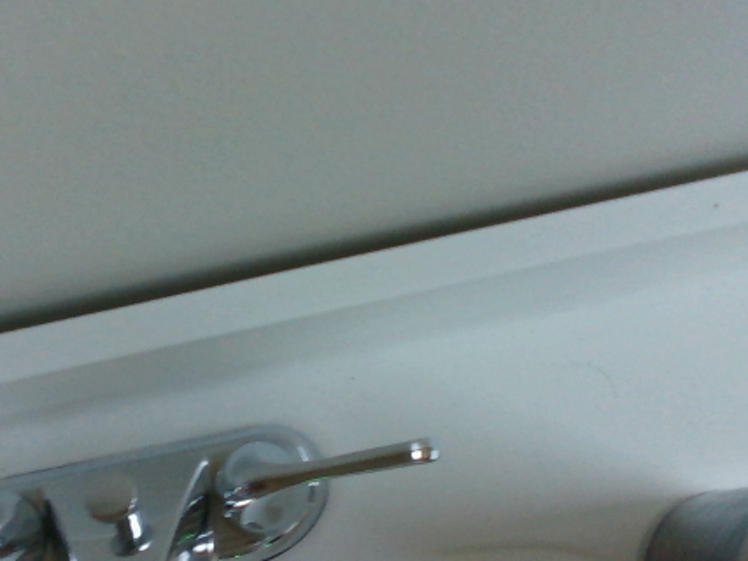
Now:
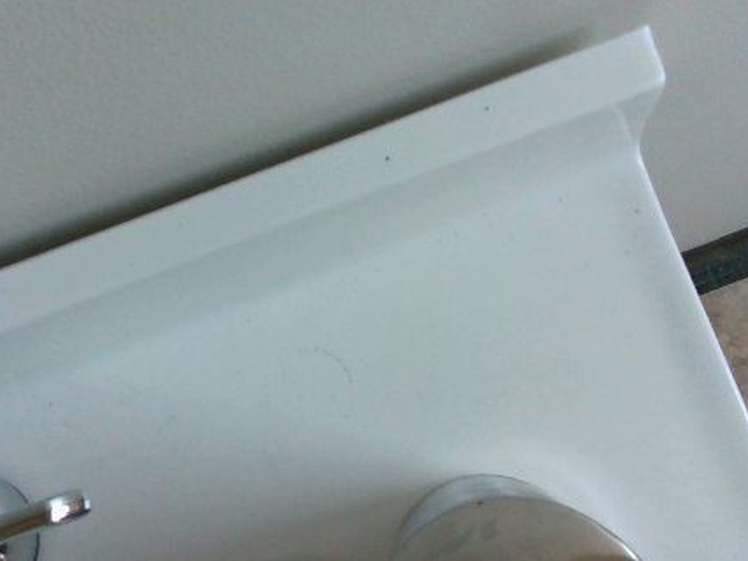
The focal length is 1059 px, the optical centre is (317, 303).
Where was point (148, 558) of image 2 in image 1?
[421, 522]
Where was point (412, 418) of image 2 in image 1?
[668, 436]
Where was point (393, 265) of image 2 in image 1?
[664, 303]
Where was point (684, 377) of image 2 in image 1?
out of view
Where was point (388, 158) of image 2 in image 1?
[712, 205]
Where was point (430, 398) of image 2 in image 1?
[685, 422]
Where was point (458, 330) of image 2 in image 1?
[716, 366]
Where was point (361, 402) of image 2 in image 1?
[624, 416]
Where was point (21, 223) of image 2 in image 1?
[401, 216]
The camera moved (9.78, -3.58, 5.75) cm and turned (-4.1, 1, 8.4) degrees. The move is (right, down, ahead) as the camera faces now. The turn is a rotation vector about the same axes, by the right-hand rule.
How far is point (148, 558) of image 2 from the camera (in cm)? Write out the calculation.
Same point in image 1: (421, 522)
Lens distortion: small
Without the rotation = (421, 522) rotated by (4.1, -1, -8.4) degrees = (426, 428)
Disparity in x = 426 - 148 = 278 px
Pixels from centre = 426 - 317 = 109 px
Depth = (focal length * move right - pixels from centre * move ahead) / disparity = (1059 * 9.78 - 109 * 5.75) / 278 = (10357.02 - 626.75) / 278 = 9730.27 / 278 = 35.0 cm
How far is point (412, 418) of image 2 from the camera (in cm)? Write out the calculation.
Same point in image 1: (668, 436)
Lens distortion: small
Without the rotation = (668, 436) rotated by (4.1, -1, -8.4) degrees = (656, 309)
Disparity in x = 656 - 412 = 244 px
Pixels from centre = 656 - 317 = 339 px
Depth = (focal length * move right - pixels from centre * move ahead) / disparity = (1059 * 9.78 - 339 * 5.75) / 244 = (10357.02 - 1949.25) / 244 = 8407.77 / 244 = 34.5 cm
